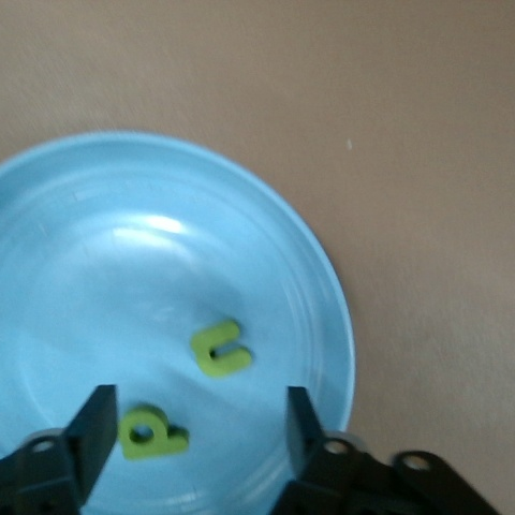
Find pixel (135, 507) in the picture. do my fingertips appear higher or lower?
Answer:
Higher.
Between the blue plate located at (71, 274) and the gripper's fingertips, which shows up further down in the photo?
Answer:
The gripper's fingertips.
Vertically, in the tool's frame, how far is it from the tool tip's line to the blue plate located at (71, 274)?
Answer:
54 mm up.
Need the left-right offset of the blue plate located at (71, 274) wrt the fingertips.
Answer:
63 mm to the left.
